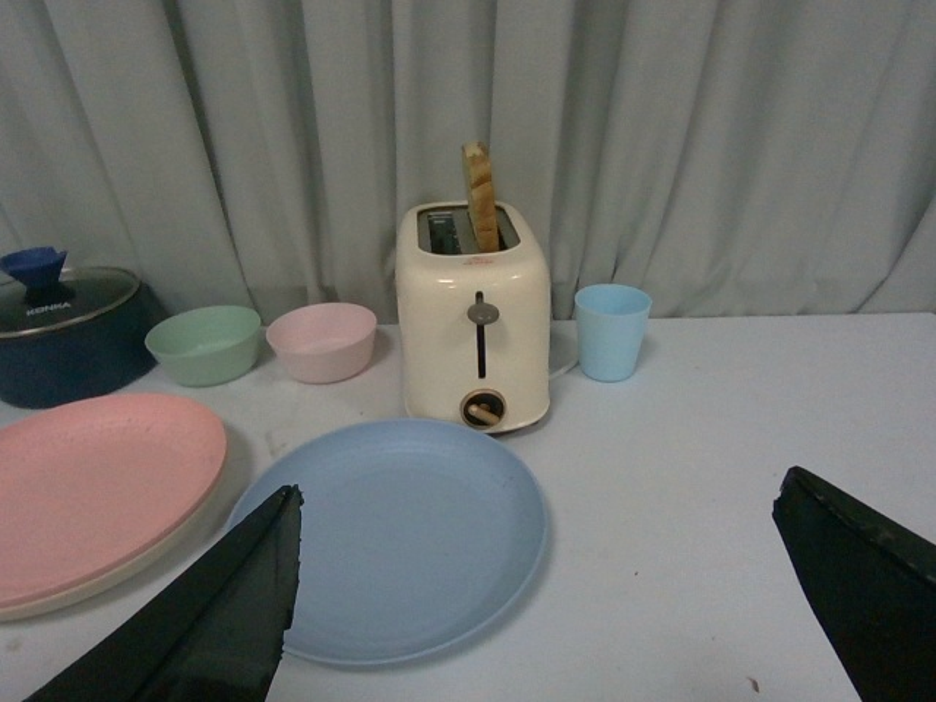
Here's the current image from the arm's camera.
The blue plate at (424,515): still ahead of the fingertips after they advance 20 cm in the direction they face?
yes
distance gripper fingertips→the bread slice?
44.0 cm
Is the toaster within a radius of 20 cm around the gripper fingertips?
no
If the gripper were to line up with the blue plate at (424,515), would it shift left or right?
left
